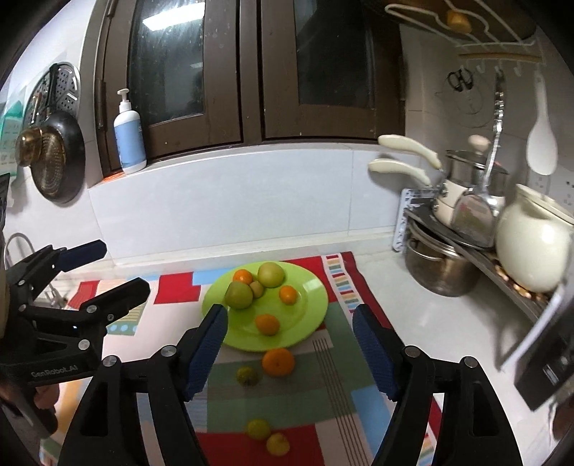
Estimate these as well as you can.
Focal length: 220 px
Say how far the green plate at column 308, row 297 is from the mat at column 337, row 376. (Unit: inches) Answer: Approximately 6.1 in.
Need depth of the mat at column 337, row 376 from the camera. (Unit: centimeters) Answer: The camera is 26.1 cm from the mat at column 337, row 376.
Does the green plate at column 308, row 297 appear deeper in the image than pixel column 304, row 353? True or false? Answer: True
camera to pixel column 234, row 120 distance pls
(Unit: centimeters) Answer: It's about 39.9 cm away.
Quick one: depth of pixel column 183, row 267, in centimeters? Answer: About 45.3 cm from the camera.
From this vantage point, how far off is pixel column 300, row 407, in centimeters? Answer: The camera is 22.4 cm from pixel column 300, row 407.
